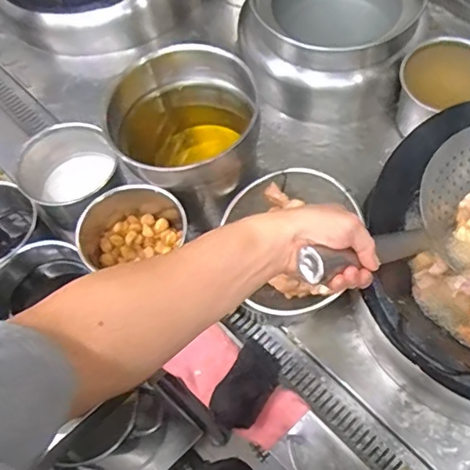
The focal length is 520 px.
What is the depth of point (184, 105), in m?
0.760
